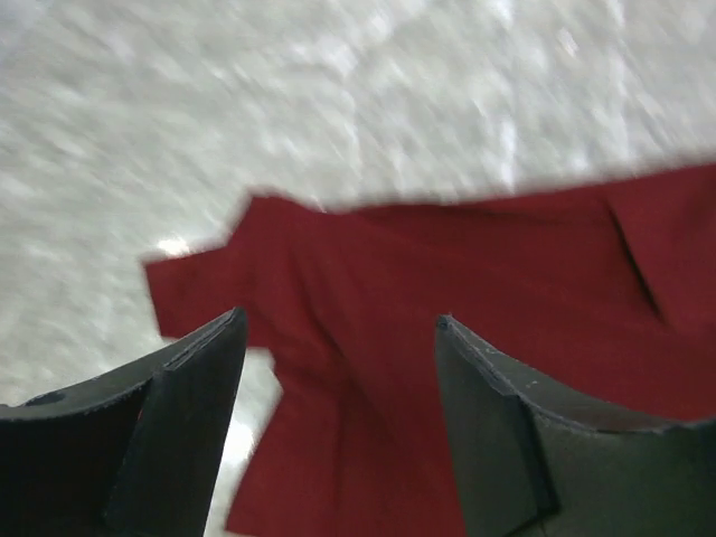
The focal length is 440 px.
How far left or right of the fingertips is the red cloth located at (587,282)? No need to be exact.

About 18 cm right, I think.

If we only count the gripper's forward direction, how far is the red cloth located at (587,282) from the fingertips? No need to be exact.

13 cm.

